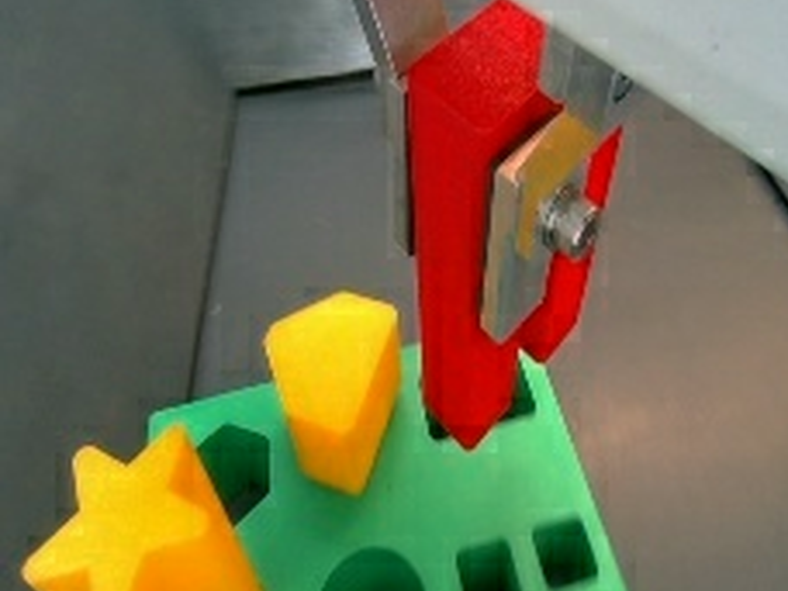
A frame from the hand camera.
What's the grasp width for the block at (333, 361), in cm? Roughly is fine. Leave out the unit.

6

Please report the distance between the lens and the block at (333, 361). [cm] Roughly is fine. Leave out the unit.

26

